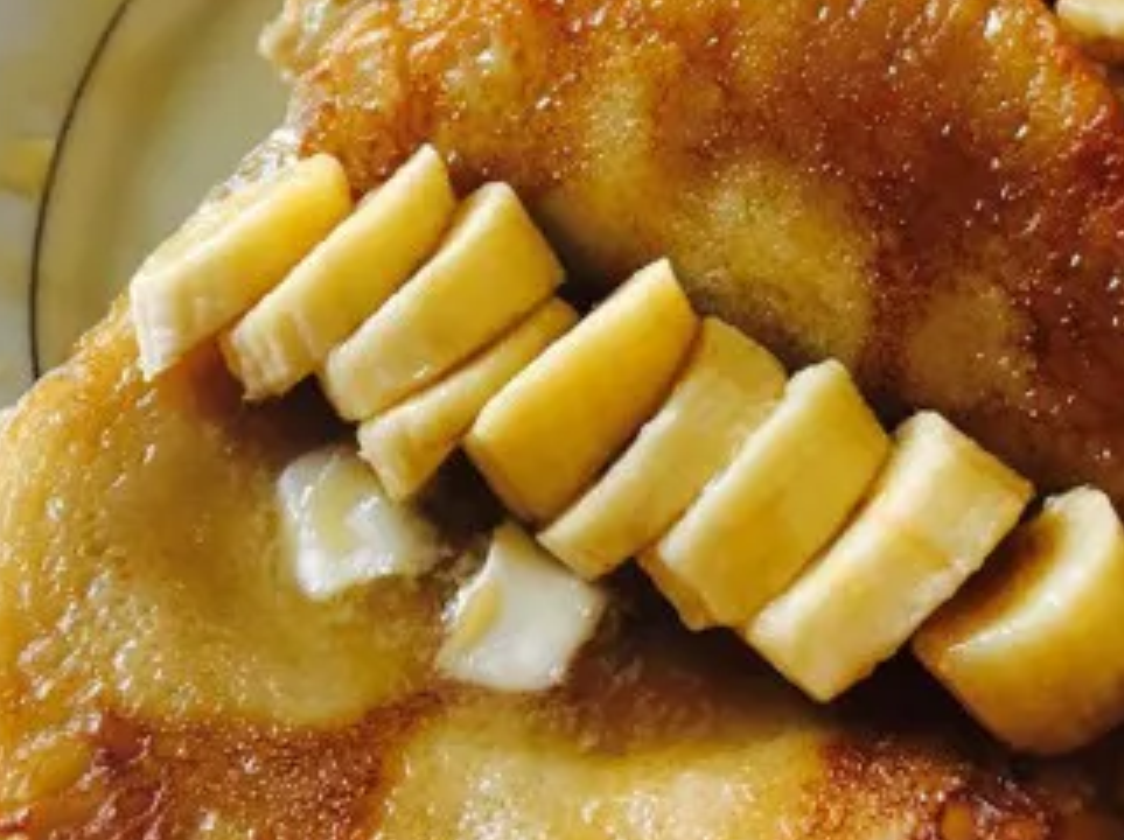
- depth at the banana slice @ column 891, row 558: 37 centimeters
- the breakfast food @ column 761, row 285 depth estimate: 40 centimeters
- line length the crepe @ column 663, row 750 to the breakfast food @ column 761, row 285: 6 centimeters
